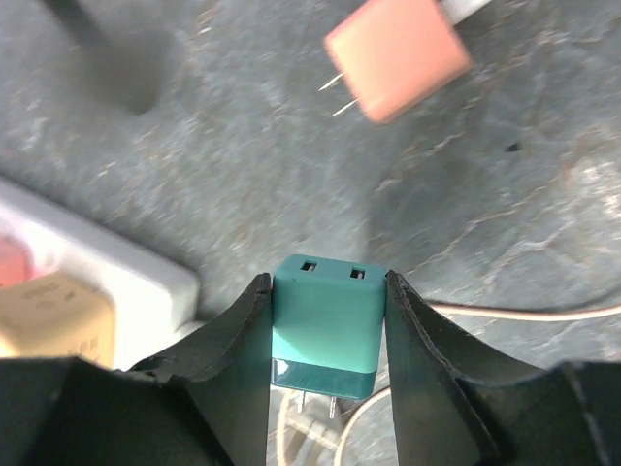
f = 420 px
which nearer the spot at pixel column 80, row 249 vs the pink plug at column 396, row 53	The pink plug at column 396, row 53
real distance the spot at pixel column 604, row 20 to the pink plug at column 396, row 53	0.075 meters
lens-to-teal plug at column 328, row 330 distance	0.139 meters
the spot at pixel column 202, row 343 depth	0.087 meters
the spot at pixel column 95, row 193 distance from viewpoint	0.288 meters
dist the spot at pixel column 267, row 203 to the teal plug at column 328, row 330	0.104 meters
